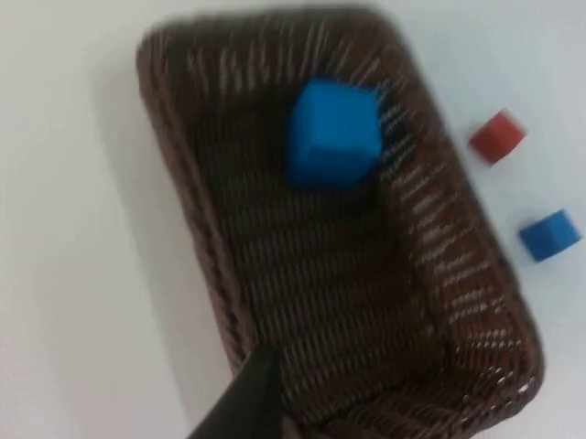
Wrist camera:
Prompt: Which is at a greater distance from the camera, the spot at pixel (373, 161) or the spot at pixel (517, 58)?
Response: the spot at pixel (517, 58)

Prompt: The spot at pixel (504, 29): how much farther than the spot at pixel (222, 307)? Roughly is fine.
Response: 10 in

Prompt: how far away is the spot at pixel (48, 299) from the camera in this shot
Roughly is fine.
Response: 13 in

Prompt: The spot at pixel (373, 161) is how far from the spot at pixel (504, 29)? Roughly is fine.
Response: 11 in

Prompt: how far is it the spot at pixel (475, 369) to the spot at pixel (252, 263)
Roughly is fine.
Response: 6 in

